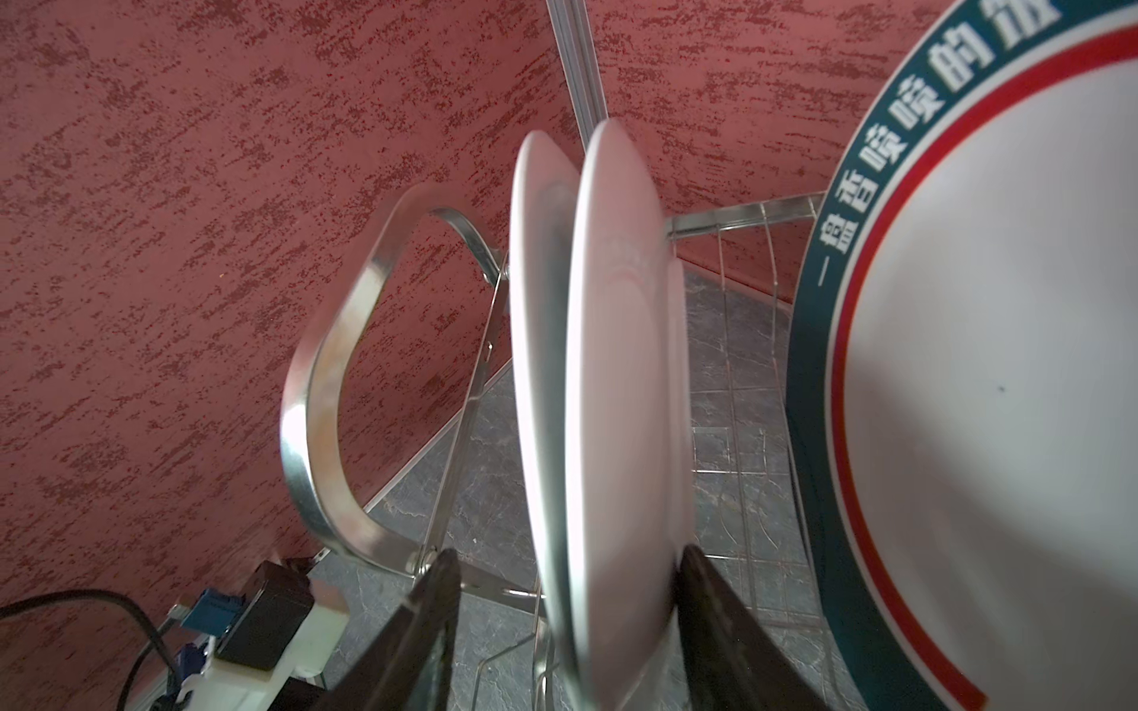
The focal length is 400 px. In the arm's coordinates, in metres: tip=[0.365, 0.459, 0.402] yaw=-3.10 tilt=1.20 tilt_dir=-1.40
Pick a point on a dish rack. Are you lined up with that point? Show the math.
Dish rack: at (341, 524)
Going straight down, the gripper lands at: (557, 574)
Offset right in the image ≈ -0.078 m
Offset up in the image ≈ 0.021 m
Image right, in the arm's axes = (cos(yaw), sin(yaw)) = (cos(-3.10), sin(-3.10)) = (-0.999, -0.042)
Image up, in the arm's axes = (-sin(yaw), cos(yaw)) = (0.042, -0.999)
Move = offset right × image right + offset up × image up = -0.078 × (-0.999, -0.042) + 0.021 × (0.042, -0.999) = (0.079, -0.018) m
New position = tip + move = (0.365, 0.459) + (0.079, -0.018) = (0.444, 0.441) m
Distance to move = √(0.079² + (-0.018)²) = 0.081 m
Lined up (within 0.02 m)? 0.081 ≥ 0.02, so no
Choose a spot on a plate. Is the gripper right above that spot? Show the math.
Plate: at (962, 383)
Going straight down, the gripper lands at: (557, 574)
Offset right in the image ≈ 0.122 m
Offset up in the image ≈ 0.049 m
Image right, in the arm's axes = (cos(yaw), sin(yaw)) = (cos(-3.10), sin(-3.10)) = (-0.999, -0.042)
Image up, in the arm's axes = (-sin(yaw), cos(yaw)) = (0.042, -0.999)
Move = offset right × image right + offset up × image up = 0.122 × (-0.999, -0.042) + 0.049 × (0.042, -0.999) = (-0.120, -0.054) m
New position = tip + move = (0.365, 0.459) + (-0.120, -0.054) = (0.245, 0.405) m
Distance to move = √((-0.120)² + (-0.054)²) = 0.132 m
Lined up (within 0.02 m)? 0.132 ≥ 0.02, so no
